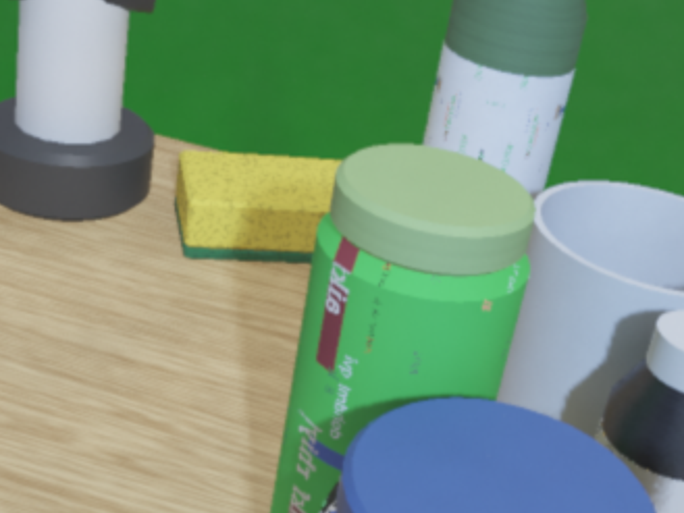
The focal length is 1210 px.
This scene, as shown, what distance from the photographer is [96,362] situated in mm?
482

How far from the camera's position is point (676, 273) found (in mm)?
488

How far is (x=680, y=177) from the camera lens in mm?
2761

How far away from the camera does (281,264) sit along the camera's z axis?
1.897 ft

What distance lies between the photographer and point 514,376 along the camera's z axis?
1.474ft

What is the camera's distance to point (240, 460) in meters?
0.441

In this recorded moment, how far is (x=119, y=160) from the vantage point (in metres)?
0.577

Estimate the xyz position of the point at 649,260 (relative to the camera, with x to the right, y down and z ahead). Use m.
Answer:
(0.126, 0.002, 0.492)

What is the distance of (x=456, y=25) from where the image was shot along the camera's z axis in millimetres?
529

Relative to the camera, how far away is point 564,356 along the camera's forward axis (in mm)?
427
